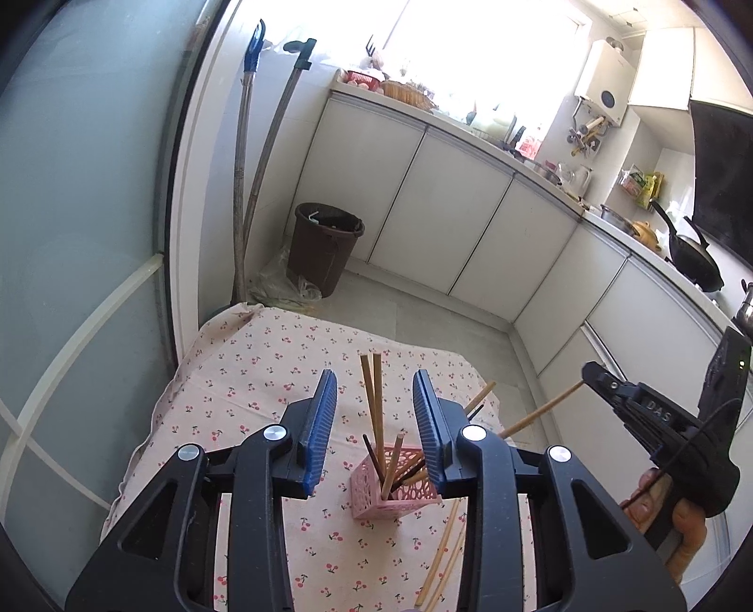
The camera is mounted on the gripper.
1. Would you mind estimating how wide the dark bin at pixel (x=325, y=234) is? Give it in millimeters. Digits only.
213
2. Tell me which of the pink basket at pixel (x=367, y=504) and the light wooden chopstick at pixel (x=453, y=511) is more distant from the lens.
light wooden chopstick
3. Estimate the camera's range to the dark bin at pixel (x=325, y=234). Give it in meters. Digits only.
0.913
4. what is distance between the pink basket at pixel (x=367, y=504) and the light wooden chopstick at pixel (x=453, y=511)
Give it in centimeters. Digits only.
16.9
